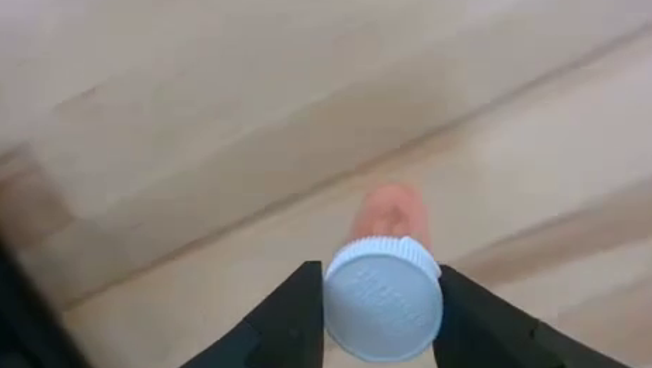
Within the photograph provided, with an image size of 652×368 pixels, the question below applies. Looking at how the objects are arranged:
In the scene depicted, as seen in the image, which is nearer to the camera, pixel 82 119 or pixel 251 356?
pixel 251 356

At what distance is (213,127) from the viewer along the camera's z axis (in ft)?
0.655

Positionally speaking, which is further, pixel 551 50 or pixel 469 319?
pixel 551 50

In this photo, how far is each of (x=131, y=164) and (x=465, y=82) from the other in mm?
150

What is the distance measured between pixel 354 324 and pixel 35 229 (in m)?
0.180

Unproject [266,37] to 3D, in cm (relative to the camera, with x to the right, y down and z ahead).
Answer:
(-2.4, -6.1, 19.3)

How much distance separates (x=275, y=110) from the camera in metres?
0.199

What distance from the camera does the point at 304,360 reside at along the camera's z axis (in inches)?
2.90

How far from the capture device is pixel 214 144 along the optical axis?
201 mm

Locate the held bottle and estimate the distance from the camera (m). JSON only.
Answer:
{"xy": [383, 295], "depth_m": 0.093}

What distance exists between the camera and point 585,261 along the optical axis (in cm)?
21.2

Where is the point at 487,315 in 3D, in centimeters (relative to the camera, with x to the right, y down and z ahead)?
(2.8, 2.2, 7.6)

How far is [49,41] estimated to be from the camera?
192 millimetres

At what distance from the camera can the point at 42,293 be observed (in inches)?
8.47

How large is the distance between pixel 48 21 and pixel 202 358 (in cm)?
18.4

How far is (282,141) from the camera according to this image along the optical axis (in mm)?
201

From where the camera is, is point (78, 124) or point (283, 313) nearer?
point (283, 313)

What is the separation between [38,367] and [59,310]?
0.027 meters
